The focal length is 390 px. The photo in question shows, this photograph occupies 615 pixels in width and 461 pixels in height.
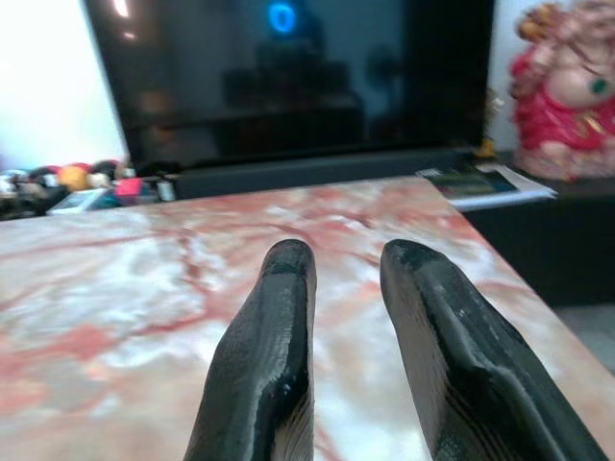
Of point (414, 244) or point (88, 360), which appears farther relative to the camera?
point (88, 360)

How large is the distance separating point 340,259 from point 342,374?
0.17m

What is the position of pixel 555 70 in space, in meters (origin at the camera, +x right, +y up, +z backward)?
(0.648, 0.399, -0.994)

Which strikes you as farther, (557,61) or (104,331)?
(557,61)

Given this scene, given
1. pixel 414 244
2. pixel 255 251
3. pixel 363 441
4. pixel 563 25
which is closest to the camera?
pixel 414 244

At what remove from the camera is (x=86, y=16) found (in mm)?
1021

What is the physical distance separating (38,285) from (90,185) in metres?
0.94

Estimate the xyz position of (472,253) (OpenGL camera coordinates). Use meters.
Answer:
(0.183, -0.031, -0.423)

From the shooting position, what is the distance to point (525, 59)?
1007 mm

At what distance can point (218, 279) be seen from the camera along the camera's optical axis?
1.432 feet

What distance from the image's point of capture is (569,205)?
0.92m

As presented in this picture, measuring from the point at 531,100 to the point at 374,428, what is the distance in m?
1.08

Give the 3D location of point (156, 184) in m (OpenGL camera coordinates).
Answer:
(-0.459, 0.122, -1.182)

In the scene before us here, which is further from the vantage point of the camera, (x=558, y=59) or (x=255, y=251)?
(x=558, y=59)

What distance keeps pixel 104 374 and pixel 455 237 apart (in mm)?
389

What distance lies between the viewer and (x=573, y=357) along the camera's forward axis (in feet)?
0.91

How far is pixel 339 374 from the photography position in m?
0.29

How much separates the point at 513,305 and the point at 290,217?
1.072ft

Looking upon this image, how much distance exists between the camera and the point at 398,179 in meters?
0.68

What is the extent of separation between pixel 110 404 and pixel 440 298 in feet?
0.99

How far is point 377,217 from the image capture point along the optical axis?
541mm

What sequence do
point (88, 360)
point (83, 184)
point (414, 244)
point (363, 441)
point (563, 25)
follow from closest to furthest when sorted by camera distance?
point (414, 244)
point (363, 441)
point (88, 360)
point (563, 25)
point (83, 184)

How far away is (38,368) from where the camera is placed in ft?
1.10
